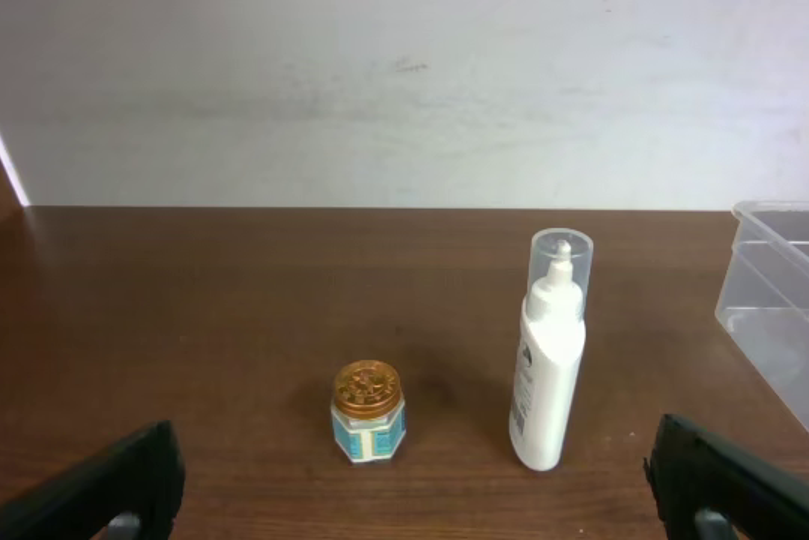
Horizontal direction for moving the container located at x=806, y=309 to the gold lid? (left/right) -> left
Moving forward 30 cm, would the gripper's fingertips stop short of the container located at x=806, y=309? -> no
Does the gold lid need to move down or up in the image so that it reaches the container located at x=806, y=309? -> up
